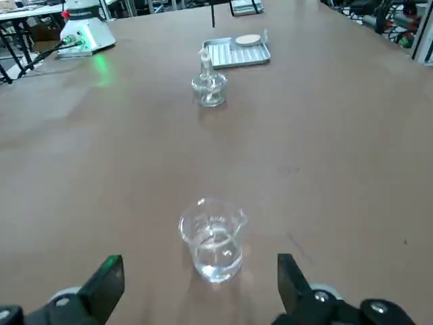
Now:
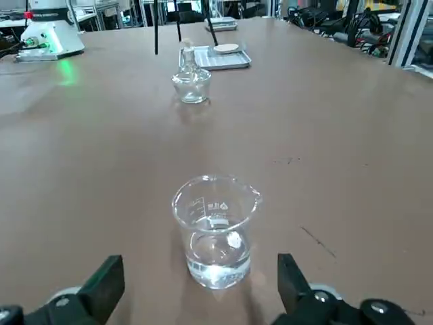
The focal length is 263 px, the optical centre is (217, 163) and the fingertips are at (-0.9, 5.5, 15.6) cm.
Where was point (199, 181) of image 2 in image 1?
[195, 206]
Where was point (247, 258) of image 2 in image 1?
[238, 260]
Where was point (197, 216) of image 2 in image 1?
[202, 225]
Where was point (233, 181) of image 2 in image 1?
[227, 204]
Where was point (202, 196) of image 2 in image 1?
[205, 212]
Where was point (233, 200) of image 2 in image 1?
[228, 217]
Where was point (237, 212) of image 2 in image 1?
[230, 227]
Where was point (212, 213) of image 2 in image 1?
[214, 224]
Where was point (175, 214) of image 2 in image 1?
[180, 231]
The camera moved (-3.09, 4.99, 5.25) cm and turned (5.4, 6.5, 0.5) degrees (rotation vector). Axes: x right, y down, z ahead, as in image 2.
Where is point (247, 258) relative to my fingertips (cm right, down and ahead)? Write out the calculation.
Same point in image 1: (238, 260)
Lens distortion: small
Corrected for the turn = (238, 260) rotated by (-5.4, -6.5, -0.5) degrees = (209, 289)
Disparity in x = 209 − 247 = -38 px
Pixels from centre = 209 − 217 = -8 px
Depth = (focal length × move right − pixels from centre × move ahead) ÷ disparity = (263 × (-3.09) − (-8) × 5.25) ÷ (-38) = (-812.67 − (-42)) ÷ (-38) = -770.67 ÷ (-38) = 20.3 cm
Right of the camera = (x − centre x) × depth ÷ focal length = (247 − 217) × 20.3 ÷ 263 = 2.3 cm
Down from the camera = (y − centre y) × depth ÷ focal length = (258 − 163) × 20.3 ÷ 263 = 7.3 cm
From the fingertips = (right, down, depth) − fingertips = (2.3, 7.3, 20.3) − (-0.9, 5.5, 15.6) = (3.2, 1.8, 4.7) cm
Is that point where the fingertips would close? no
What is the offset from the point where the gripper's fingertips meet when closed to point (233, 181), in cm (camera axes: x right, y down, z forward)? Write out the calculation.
Same point in image 1: (227, 204)
Lens distortion: small
Corrected for the turn = (227, 204) rotated by (-5.4, -6.5, -0.5) degrees = (197, 230)
Disparity in y = 230 − 181 = 49 px
Pixels from centre = 230 − 163 = 67 px
Depth = (focal length × move down − pixels from centre × move ahead) ÷ disparity = (263 × 4.99 − 67 × 5.25) ÷ 49 = (1312.37 − 351.75) ÷ 49 = 960.62 ÷ 49 = 19.6 cm
Right of the camera = (x − centre x) × depth ÷ focal length = (233 − 217) × 19.6 ÷ 263 = 1.2 cm
Down from the camera = (y − centre y) × depth ÷ focal length = (181 − 163) × 19.6 ÷ 263 = 1.3 cm
From the fingertips = (right, down, depth) − fingertips = (1.2, 1.3, 19.6) − (-0.9, 5.5, 15.6) = (2.1, -4.2, 4.0) cm
Is that point where the fingertips would close? no
